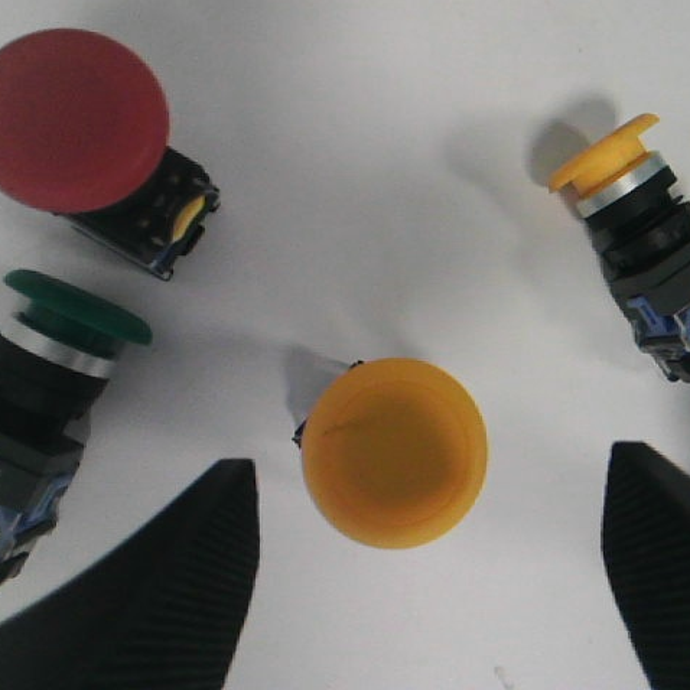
> In Hebrew reading order, which of the red button at (78,104) or the yellow button at (396,436) would be read last?
the red button
> If arms enter from the left and right edges of the photo and the nearer arm always does the grasp, should the left arm take the red button at (78,104)?
yes
